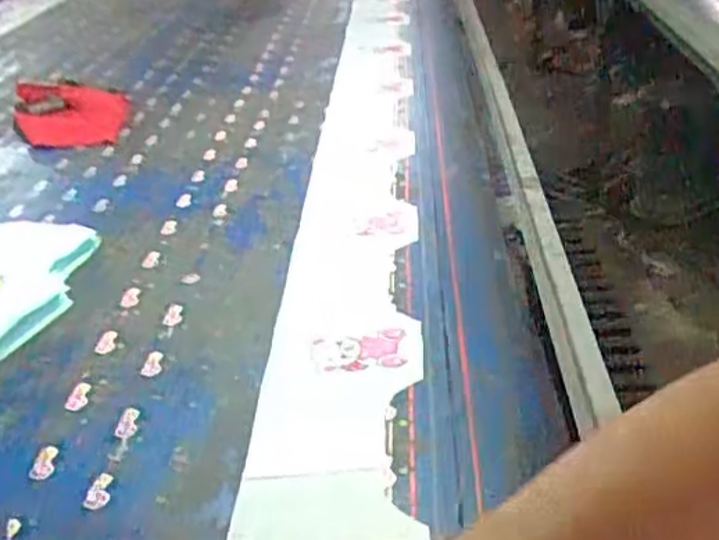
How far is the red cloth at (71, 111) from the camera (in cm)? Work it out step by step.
Opposite edges: (13, 114), (131, 114)
Physical size ≈ 18.3 cm
Apparent size = 131 - 13 = 118 px
Focal length ≈ 820 px
Depth = focal length · physical size / apparent size = 820 · 18.3 / 118 = 127.2 cm
